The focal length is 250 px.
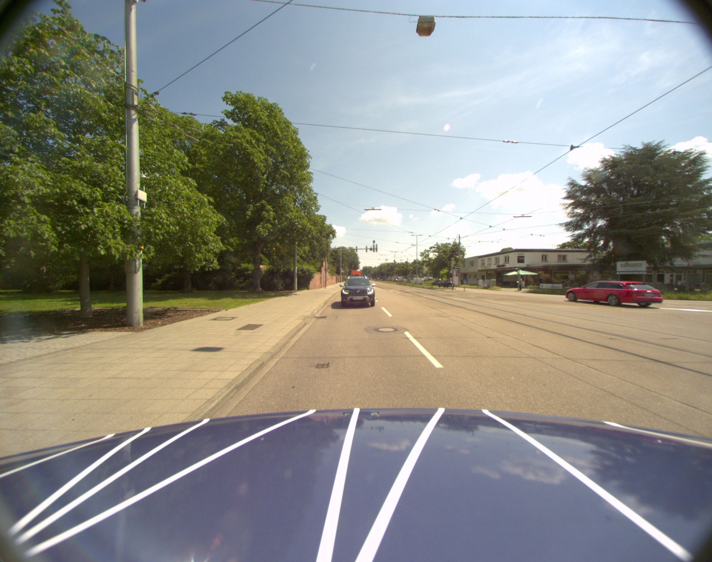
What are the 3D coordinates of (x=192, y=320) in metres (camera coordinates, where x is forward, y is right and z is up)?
(9.27, -6.12, -1.37)

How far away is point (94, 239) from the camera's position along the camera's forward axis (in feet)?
19.1

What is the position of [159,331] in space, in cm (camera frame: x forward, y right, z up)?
(758, -600, -146)

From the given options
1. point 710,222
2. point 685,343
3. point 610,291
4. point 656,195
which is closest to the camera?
point 685,343

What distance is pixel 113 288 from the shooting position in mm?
20646

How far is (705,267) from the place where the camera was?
37181 millimetres

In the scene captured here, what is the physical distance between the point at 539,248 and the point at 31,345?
2217 inches

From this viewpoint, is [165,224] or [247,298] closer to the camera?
[165,224]

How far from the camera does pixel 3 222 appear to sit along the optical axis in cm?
506

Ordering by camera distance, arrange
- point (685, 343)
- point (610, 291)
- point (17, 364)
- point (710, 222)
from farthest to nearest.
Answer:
1. point (710, 222)
2. point (610, 291)
3. point (685, 343)
4. point (17, 364)

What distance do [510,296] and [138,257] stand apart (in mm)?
25943

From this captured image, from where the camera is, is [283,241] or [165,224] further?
[283,241]

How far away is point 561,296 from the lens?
78.6ft

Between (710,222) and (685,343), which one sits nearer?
(685,343)

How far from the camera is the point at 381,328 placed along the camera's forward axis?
27.8 ft

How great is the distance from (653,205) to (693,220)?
377cm

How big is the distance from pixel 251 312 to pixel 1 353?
652 cm

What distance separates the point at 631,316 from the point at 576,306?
13.9 ft

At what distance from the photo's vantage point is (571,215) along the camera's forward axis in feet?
128

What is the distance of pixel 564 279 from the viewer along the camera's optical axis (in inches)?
1633

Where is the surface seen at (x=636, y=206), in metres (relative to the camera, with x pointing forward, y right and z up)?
(28.70, 31.99, 8.86)

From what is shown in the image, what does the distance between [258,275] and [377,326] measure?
15168 mm

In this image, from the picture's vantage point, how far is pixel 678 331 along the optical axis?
7913 mm
